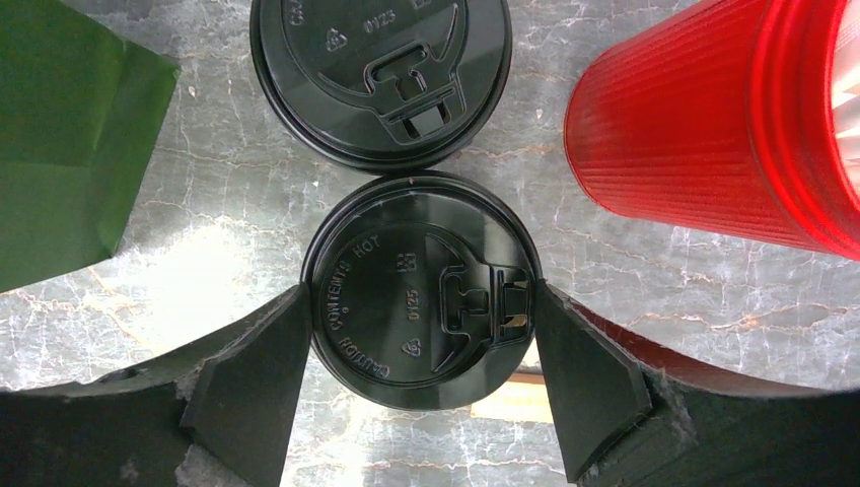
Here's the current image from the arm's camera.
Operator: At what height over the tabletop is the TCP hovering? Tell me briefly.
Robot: The fingertips are 10.9 centimetres off the tabletop.
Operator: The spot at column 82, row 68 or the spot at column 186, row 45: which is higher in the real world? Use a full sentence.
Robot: The one that's higher is the spot at column 82, row 68.
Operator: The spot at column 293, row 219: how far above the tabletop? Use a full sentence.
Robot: The spot at column 293, row 219 is 0.0 centimetres above the tabletop.
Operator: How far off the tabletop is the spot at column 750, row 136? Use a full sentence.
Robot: Relative to the tabletop, the height of the spot at column 750, row 136 is 13.3 centimetres.
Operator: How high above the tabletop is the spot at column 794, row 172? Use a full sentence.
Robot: Relative to the tabletop, the height of the spot at column 794, row 172 is 14.1 centimetres.
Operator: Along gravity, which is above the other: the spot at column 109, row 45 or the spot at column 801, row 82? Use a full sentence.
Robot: Of the spot at column 109, row 45 and the spot at column 801, row 82, the spot at column 801, row 82 is higher.
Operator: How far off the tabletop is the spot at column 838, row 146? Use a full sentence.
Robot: The spot at column 838, row 146 is 15.3 centimetres above the tabletop.
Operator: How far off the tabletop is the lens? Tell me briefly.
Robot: The lens's height over the tabletop is 25.3 centimetres.
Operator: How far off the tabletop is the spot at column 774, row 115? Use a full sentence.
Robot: The spot at column 774, row 115 is 14.0 centimetres above the tabletop.
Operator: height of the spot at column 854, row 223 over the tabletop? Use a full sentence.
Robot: The spot at column 854, row 223 is 14.9 centimetres above the tabletop.
